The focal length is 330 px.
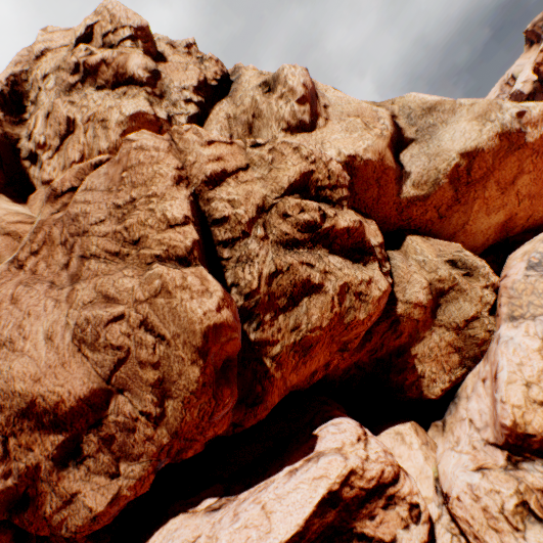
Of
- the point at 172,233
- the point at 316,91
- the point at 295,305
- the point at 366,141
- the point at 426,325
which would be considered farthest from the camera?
the point at 316,91

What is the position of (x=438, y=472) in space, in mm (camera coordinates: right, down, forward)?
(5257, 6323, 9955)

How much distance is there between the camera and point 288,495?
7.89 m

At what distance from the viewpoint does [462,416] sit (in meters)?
10.4

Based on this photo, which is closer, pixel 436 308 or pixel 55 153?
pixel 436 308

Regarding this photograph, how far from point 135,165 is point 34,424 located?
21.8 feet

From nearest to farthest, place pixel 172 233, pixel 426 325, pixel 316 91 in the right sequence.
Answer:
pixel 172 233, pixel 426 325, pixel 316 91

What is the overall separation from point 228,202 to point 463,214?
867 cm

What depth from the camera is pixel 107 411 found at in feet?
26.1

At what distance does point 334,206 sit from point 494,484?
323 inches

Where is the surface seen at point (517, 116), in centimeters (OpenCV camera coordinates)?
(770, -485, 977)

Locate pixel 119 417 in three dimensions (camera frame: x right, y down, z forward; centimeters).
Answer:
(-356, 344, 793)

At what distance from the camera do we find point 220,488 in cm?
944

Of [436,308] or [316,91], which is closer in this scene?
[436,308]

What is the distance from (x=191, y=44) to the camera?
17.5m

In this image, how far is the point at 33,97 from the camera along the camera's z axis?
16302 mm

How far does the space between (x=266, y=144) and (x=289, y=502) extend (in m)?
9.53

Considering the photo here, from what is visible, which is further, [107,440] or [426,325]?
[426,325]

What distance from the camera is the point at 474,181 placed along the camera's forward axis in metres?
10.8

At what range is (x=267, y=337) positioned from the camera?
348 inches

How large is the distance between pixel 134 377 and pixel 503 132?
12.6m

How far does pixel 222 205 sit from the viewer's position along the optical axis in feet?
28.3

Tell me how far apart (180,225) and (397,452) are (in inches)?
391
